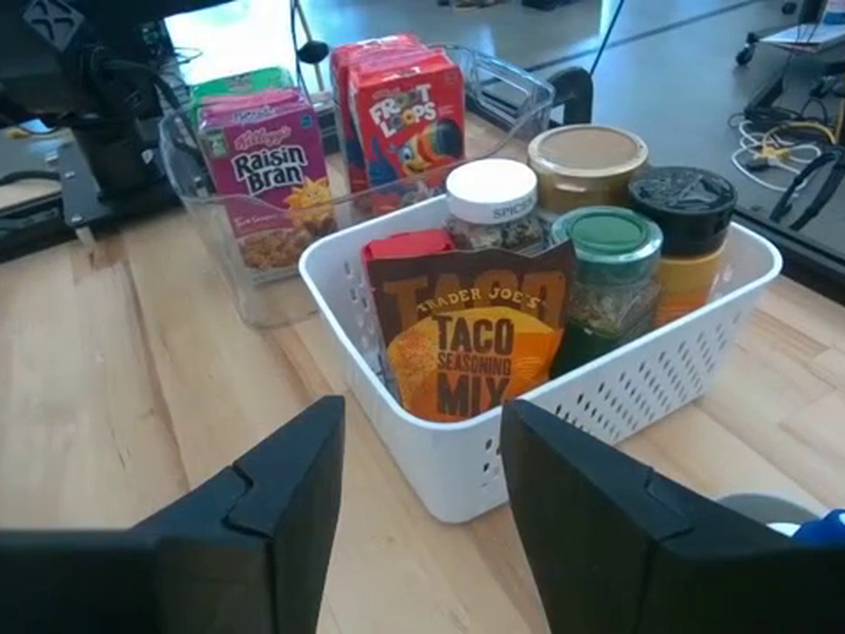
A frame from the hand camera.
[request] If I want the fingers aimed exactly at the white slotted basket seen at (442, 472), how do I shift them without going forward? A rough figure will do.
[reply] Right by 1 centimeter, down by 8 centimeters.
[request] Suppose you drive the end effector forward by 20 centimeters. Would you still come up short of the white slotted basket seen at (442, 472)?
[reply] Nope.
